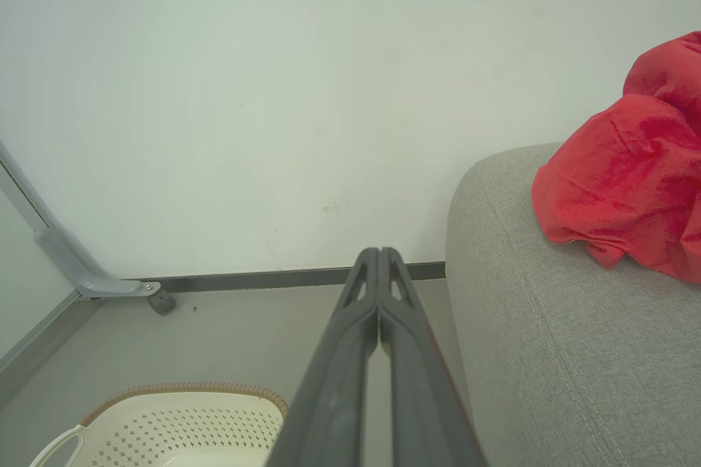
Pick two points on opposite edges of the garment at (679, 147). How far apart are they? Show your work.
Actual span ≈ 18.4 cm
Endpoints: (679, 38), (679, 278)
Span in pixels = 278 - 38 = 240 px
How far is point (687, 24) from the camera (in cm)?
45.4
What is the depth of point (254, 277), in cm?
79.4
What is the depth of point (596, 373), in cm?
22.3
